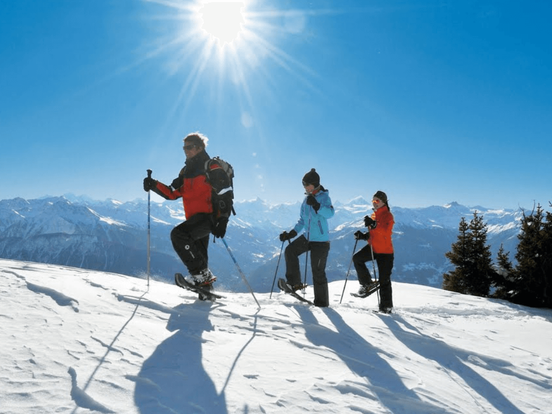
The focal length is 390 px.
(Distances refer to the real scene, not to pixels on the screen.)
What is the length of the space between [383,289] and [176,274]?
4.76 metres

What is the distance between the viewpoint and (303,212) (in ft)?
29.2

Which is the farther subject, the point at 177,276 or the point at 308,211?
the point at 308,211

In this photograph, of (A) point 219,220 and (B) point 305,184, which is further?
(B) point 305,184

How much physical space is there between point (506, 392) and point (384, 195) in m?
5.46

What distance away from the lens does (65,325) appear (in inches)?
176

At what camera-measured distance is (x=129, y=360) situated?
368 centimetres

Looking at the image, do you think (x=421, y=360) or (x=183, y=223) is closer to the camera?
(x=421, y=360)

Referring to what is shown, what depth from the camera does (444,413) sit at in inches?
129

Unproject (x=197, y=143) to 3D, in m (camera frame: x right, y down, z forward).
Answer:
(-1.43, -1.18, 7.38)

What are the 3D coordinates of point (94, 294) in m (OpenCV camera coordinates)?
(-2.82, 1.38, 6.32)

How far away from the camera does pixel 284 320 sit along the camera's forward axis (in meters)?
6.14

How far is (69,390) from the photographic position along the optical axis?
9.59 feet

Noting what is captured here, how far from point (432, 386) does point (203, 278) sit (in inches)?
180

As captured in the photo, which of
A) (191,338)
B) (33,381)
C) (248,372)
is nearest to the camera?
(33,381)

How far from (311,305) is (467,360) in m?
3.56

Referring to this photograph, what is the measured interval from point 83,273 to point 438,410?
804cm

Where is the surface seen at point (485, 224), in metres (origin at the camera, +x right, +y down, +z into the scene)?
(12.35, 1.06, 21.77)

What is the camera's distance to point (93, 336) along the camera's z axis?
4.24m

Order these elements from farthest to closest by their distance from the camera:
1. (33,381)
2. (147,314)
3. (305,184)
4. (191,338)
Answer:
(305,184)
(147,314)
(191,338)
(33,381)

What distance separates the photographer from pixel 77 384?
3028mm

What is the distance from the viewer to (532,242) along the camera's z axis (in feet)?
55.0

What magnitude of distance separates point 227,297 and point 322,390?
16.6 ft
